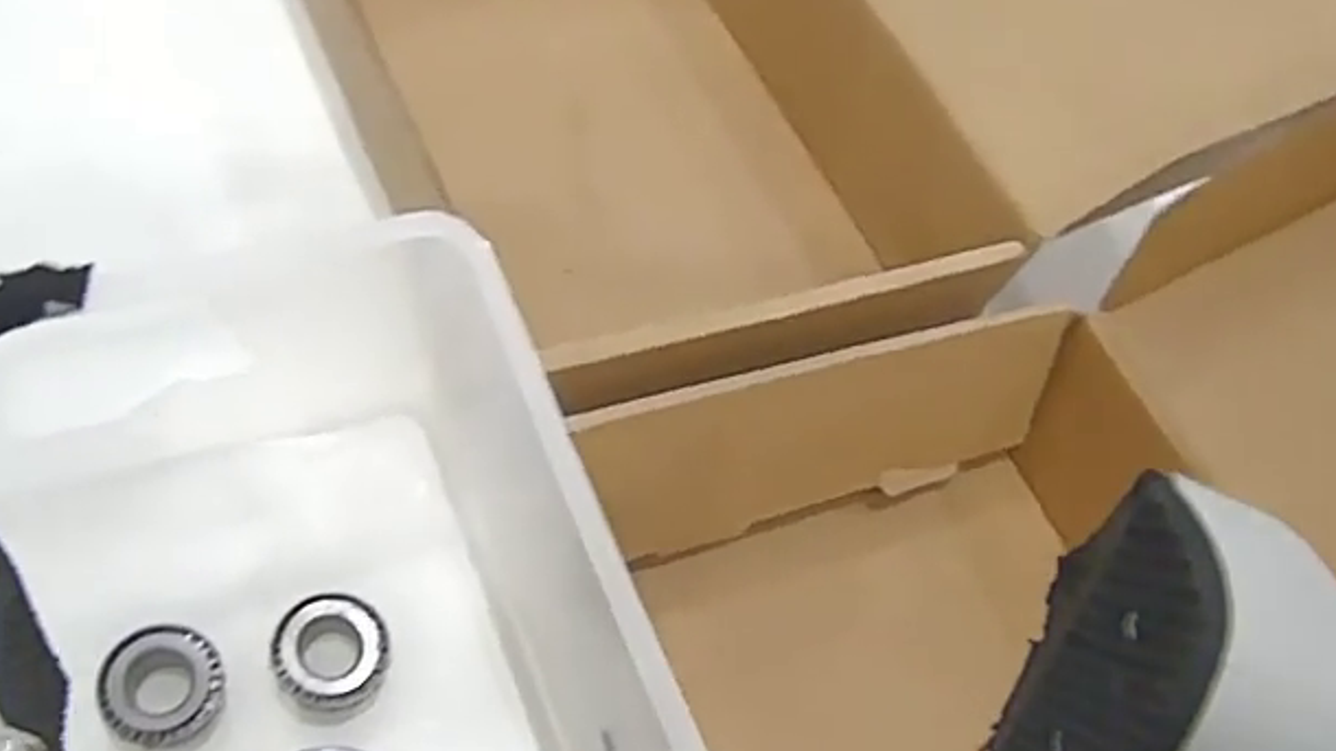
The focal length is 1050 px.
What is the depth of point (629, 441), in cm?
33.0
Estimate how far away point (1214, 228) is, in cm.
34.2
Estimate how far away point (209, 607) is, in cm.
34.8
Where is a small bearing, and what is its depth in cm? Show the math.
Pixel: (160, 684)
Edge pixels: (97, 686), (224, 686)
Span in pixels = 224 − 97 = 127 px
Real span ≈ 3.8 cm
Depth = focal length × real span / span in pixels = 1050 × 3.8 / 127 = 31.4 cm
